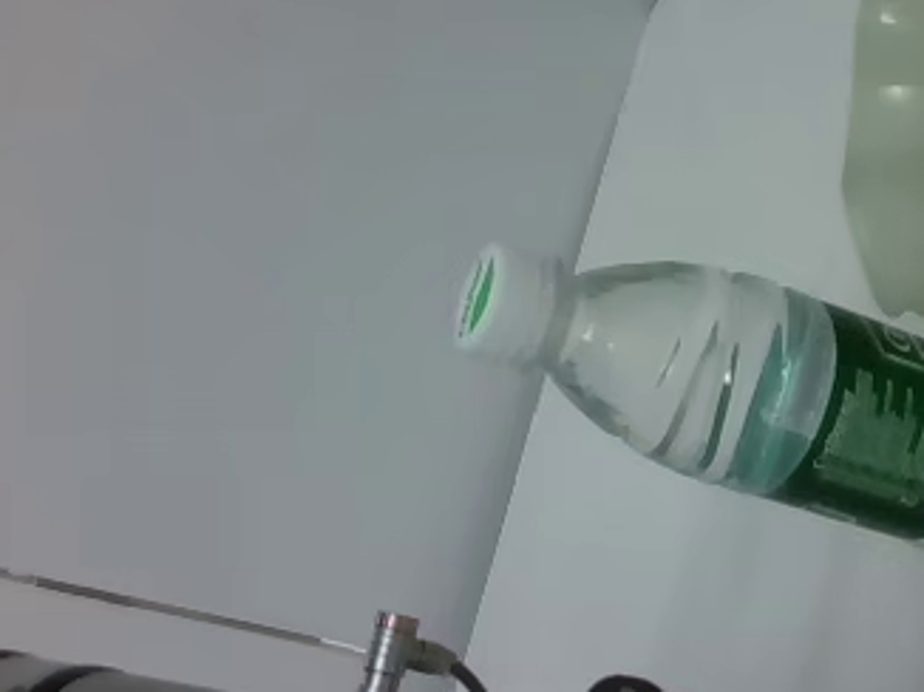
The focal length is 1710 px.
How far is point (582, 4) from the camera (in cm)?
91.1
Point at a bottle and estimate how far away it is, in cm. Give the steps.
Location: (775, 395)
Edge pixels: (729, 485), (787, 289)
Apparent span = √((787 − 729)² + (485 − 289)²) = 204 px
True span ≈ 5.6 cm
Distance from the camera = focal length × true span ÷ apparent span = 1710 × 5.6 ÷ 204 = 46.9 cm
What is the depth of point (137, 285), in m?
0.82
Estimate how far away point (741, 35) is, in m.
0.80
